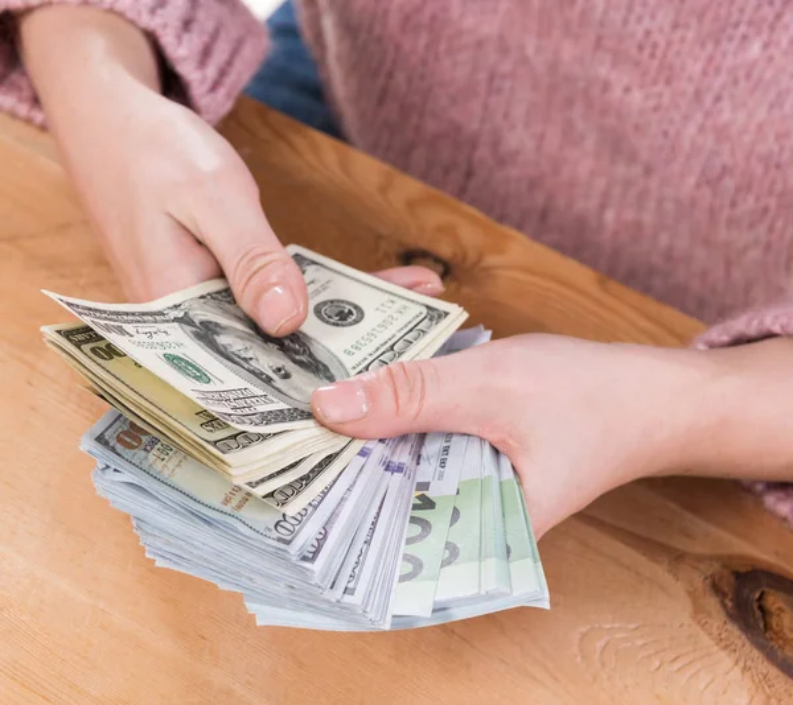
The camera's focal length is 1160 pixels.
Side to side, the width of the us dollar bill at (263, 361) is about 6.6 cm.
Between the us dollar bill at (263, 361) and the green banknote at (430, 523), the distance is 8.5 cm.
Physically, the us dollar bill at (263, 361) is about 14.7 cm in length.
